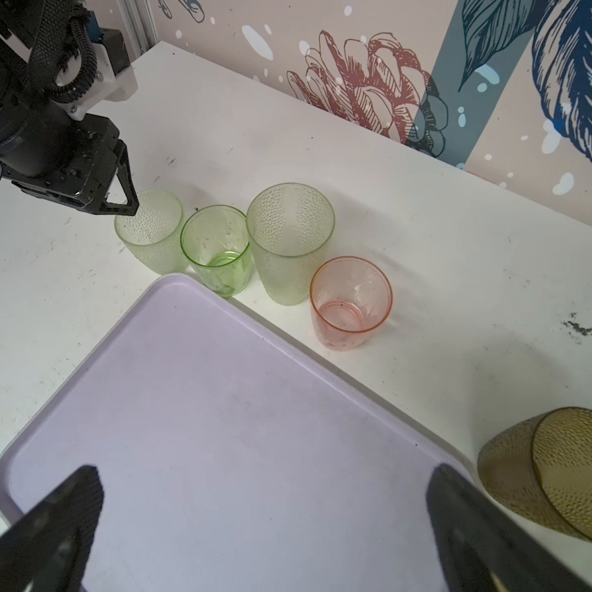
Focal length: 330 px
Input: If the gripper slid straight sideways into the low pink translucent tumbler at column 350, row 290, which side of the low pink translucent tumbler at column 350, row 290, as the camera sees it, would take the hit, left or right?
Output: left
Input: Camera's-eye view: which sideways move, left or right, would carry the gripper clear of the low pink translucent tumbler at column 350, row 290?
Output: left
